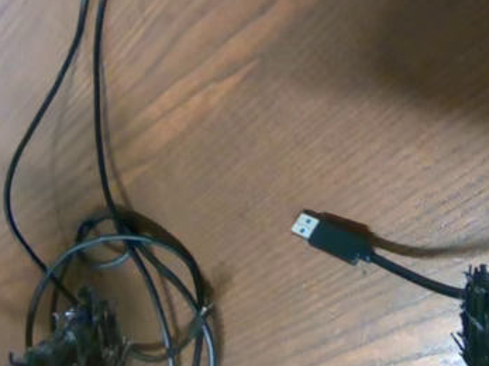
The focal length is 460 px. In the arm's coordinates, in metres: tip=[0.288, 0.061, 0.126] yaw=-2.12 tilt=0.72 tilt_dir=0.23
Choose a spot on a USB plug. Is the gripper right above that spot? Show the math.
USB plug: at (326, 240)
Going straight down, the gripper lands at: (433, 259)
Error right in the image: about -0.052 m
Error up in the image: about 0.007 m
Image right, in the arm's axes = (cos(yaw), sin(yaw)) = (cos(-2.12), sin(-2.12)) = (-0.522, -0.853)
Image up, in the arm's axes = (-sin(yaw), cos(yaw)) = (0.853, -0.522)
Move = error right * image right + error up * image up = -0.052 * (-0.522, -0.853) + 0.007 * (0.853, -0.522) = (0.033, 0.041) m
New position = tip + move = (0.288, 0.061) + (0.033, 0.041) = (0.321, 0.102) m
Distance to move = sqrt(0.033^2 + 0.041^2) = 0.053 m
Lined up (within 0.02 m)? 0.053 >= 0.02, so no
